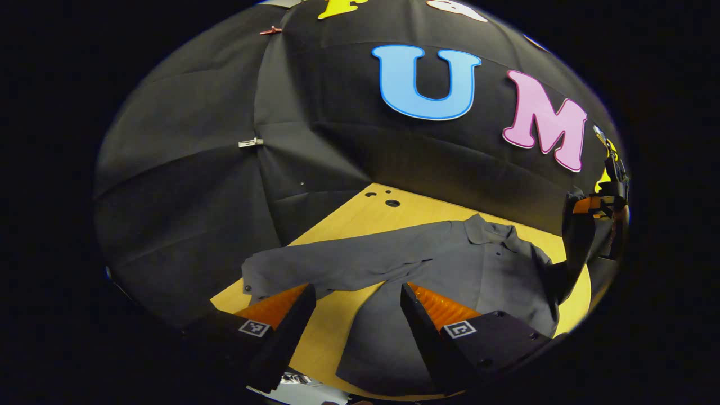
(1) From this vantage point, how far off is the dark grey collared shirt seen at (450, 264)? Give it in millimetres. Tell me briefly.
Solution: It's roughly 361 millimeters from the lens.
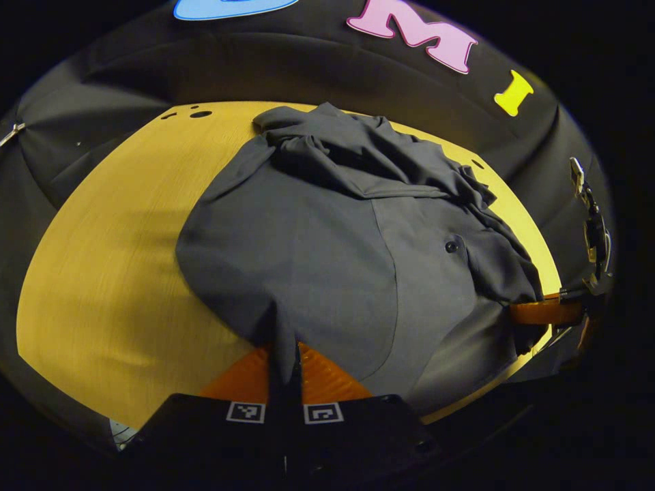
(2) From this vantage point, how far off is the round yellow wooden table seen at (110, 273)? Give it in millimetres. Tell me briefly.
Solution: It's roughly 128 millimeters from the lens.
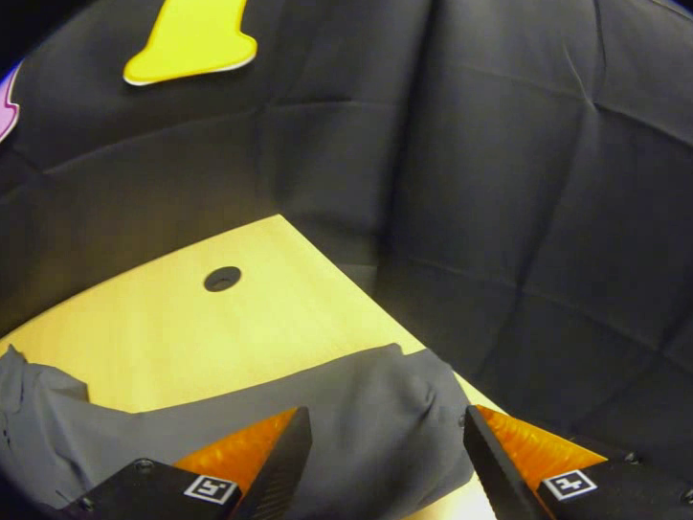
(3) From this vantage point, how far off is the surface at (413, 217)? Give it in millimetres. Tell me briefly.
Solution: It's roughly 582 millimeters from the lens.
